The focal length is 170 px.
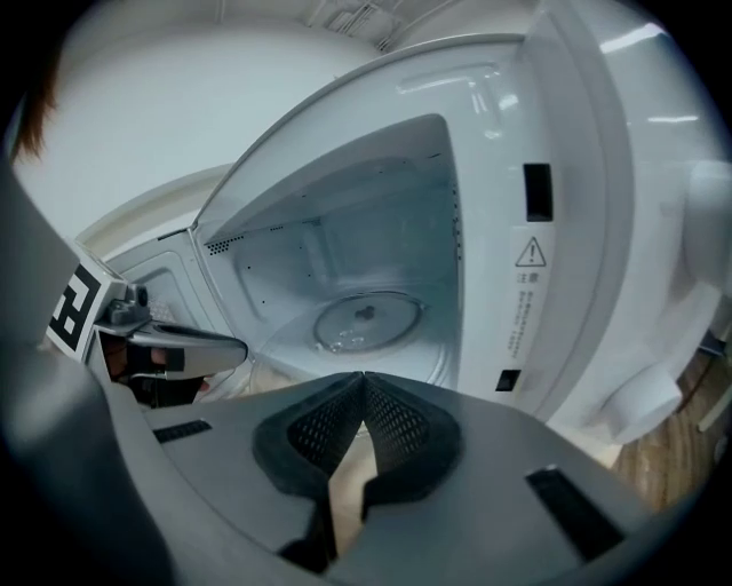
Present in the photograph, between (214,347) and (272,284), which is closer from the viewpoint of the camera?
(214,347)

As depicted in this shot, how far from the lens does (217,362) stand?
4.45 inches

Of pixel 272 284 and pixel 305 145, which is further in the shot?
pixel 272 284

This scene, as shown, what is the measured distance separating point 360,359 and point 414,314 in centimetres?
10.4

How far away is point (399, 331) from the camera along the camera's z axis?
0.215 meters

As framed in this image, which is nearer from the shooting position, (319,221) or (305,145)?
(305,145)

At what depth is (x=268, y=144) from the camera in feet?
0.254

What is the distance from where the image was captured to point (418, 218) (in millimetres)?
287

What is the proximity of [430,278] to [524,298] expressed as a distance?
0.275 meters

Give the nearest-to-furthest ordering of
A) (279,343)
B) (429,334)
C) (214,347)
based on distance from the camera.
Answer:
(214,347) → (429,334) → (279,343)

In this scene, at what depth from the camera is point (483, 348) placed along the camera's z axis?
0.258 feet

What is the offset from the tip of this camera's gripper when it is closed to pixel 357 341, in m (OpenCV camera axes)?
(-0.006, 0.019, 0.110)

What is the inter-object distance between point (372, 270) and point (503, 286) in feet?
1.080

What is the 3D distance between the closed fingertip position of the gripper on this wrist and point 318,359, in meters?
0.111

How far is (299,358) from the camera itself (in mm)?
205

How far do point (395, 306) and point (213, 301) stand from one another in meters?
0.275

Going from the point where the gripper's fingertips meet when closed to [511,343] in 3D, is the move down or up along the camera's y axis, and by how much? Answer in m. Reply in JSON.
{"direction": "up", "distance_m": 0.024}

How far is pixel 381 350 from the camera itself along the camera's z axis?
0.626 feet

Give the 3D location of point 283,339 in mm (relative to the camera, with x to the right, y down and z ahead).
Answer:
(-136, 86, 255)

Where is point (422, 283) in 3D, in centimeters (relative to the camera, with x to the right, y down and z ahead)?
(11.1, -0.6, 33.5)

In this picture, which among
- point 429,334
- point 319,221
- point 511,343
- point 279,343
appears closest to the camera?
point 511,343

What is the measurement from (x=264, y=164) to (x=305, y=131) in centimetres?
3.8

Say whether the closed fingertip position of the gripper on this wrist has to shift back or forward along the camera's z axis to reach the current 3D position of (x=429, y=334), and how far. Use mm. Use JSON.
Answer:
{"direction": "forward", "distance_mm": 87}

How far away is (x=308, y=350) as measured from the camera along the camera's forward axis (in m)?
0.217

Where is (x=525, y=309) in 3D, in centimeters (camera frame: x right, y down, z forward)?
(7.1, 1.1, 6.1)

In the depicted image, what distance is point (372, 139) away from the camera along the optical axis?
2.50 inches

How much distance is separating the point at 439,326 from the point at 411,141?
0.192 metres
